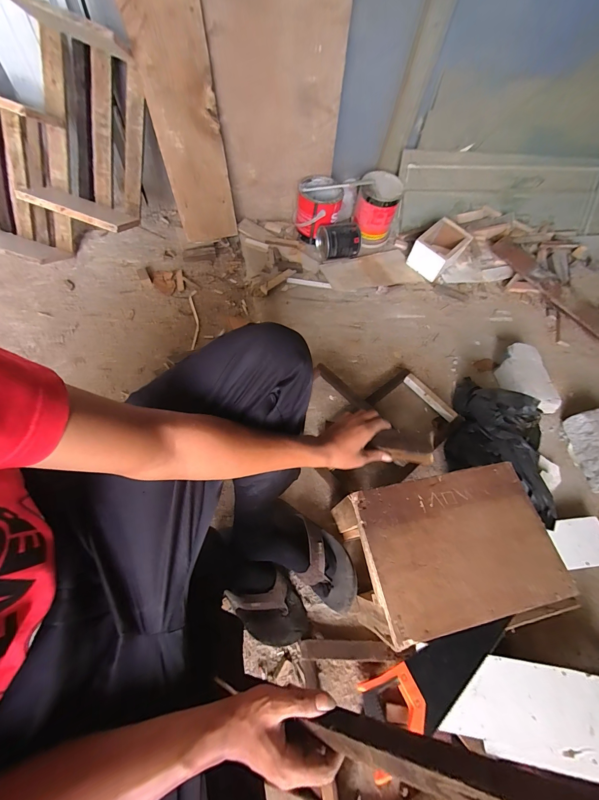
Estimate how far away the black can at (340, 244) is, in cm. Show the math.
Edge pixels: (314, 241), (361, 241)
Real span: about 15.9 cm
Span in the image = 361 - 314 = 47 px
Focal length: about 310 px
Depth = focal length * real span / span in the image = 310 * 15.9 / 47 = 104.9 cm
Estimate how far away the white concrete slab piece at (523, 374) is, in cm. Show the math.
Edge pixels: (496, 368), (560, 407)
Real span: about 22.2 cm
Span in the image = sqrt((560 - 496)^2 + (407 - 368)^2) = 75 px
Depth = focal length * real span / span in the image = 310 * 22.2 / 75 = 91.8 cm
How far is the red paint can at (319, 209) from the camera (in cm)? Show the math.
Edge pixels: (313, 176), (313, 242)
Real span: about 23.2 cm
Span in the image = 242 - 176 = 66 px
Depth = focal length * real span / span in the image = 310 * 23.2 / 66 = 109.0 cm
